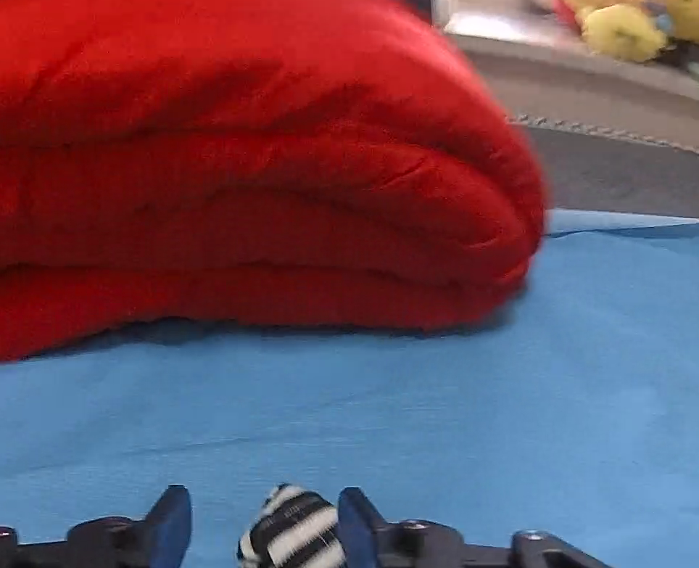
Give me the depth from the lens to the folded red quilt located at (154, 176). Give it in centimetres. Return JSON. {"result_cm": 26.6}
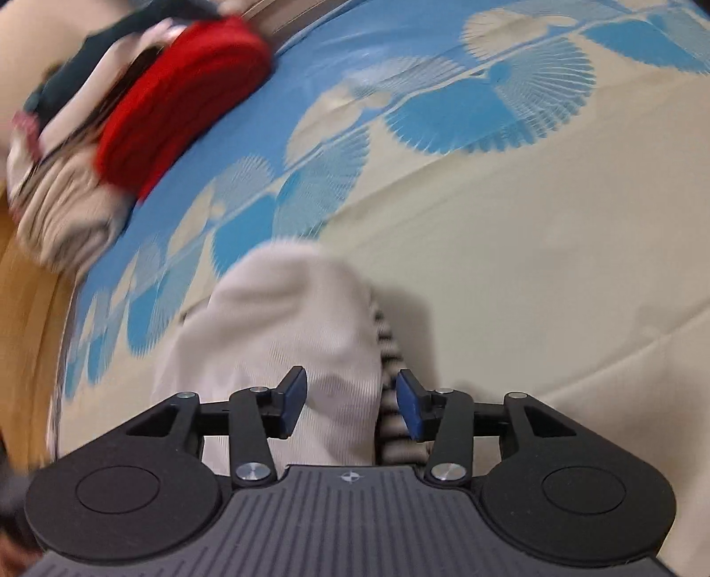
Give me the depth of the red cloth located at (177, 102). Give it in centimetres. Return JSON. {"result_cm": 61.6}
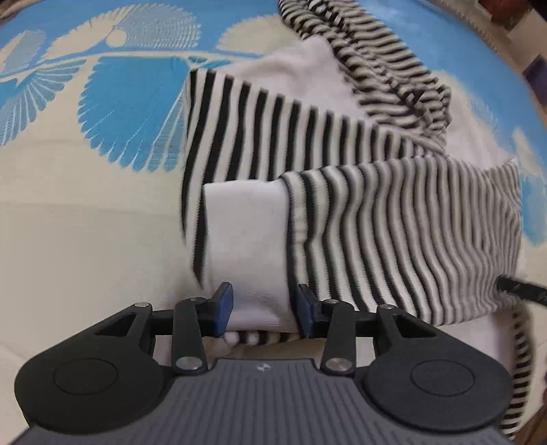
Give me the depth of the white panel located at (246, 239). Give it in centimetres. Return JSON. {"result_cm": 15.4}
